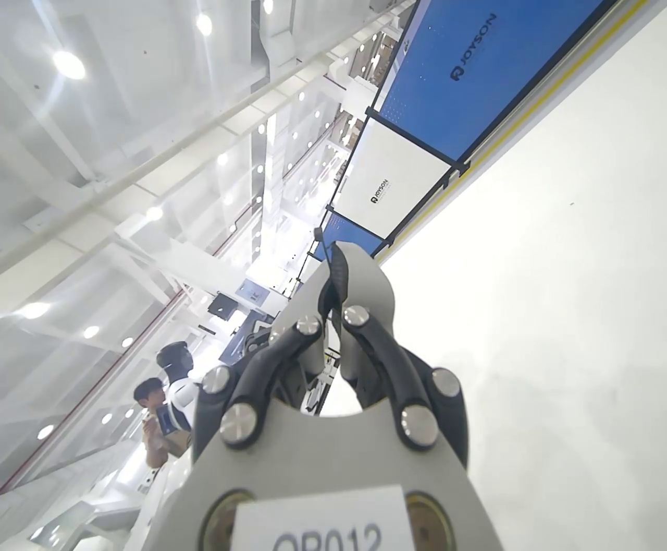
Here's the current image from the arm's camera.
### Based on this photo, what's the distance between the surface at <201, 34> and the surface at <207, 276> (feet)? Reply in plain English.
roughly 16.1 feet

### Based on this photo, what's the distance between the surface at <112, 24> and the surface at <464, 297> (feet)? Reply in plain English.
roughly 20.4 feet

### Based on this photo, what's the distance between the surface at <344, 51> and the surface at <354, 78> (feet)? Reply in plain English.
roughly 2.5 feet

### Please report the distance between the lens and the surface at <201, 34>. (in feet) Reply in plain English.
Depth: 15.3 feet.

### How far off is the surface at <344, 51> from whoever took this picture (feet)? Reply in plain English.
The surface at <344, 51> sits about 23.3 feet away.

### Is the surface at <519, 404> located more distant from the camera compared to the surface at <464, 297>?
No.

